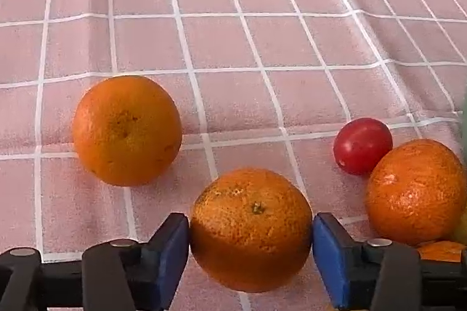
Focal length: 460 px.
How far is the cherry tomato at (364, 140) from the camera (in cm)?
21.5
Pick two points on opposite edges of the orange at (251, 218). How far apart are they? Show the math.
Physical size: about 4.1 cm
Edges: (251, 167), (251, 292)
Apparent size = 292 - 167 = 125 px
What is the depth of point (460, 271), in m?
0.089
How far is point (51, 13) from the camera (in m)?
0.241
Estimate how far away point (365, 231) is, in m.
0.198
